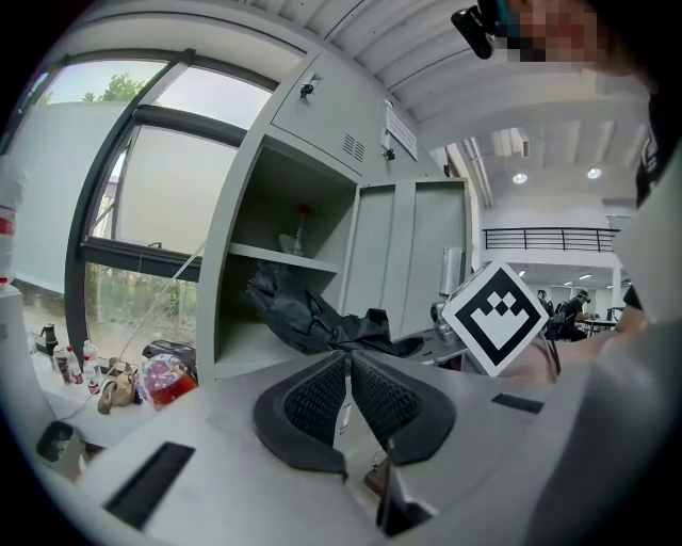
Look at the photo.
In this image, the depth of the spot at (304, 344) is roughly 19 cm.
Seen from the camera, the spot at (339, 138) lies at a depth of 34 cm.
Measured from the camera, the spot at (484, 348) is 8 cm away.
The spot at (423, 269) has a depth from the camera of 29 cm.
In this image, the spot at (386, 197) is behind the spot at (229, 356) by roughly 11 cm.
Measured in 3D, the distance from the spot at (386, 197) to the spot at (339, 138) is 20 cm.
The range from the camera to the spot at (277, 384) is 6 cm.
